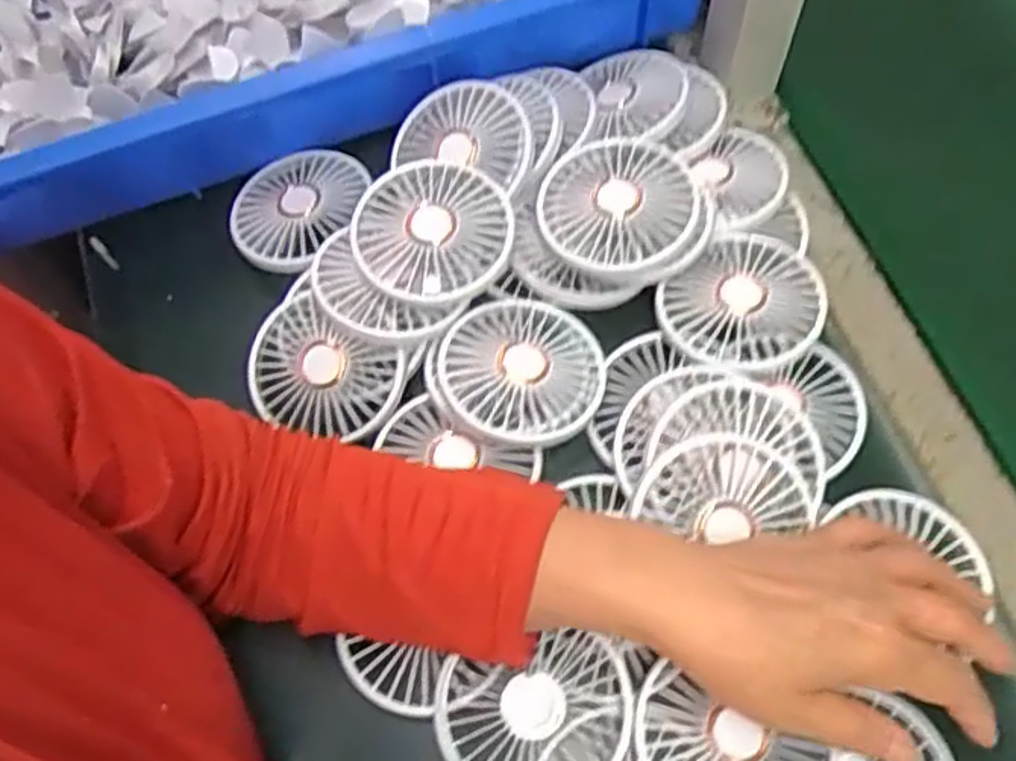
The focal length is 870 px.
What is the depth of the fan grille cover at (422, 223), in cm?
47.9
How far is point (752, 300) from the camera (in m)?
0.468
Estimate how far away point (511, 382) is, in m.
0.459
